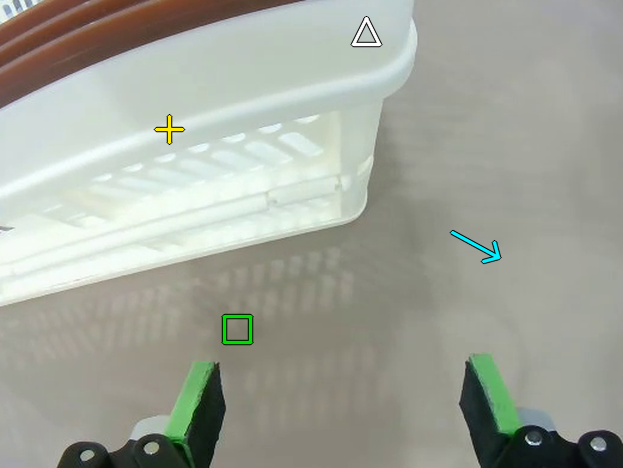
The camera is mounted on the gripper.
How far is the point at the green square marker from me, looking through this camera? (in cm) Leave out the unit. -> 24.8
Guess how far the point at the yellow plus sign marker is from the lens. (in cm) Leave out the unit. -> 9.0
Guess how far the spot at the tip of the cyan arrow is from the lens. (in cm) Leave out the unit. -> 24.5
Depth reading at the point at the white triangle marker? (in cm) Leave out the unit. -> 7.4
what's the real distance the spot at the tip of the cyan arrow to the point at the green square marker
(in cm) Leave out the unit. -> 16.1
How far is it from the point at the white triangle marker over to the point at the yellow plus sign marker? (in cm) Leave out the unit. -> 4.7
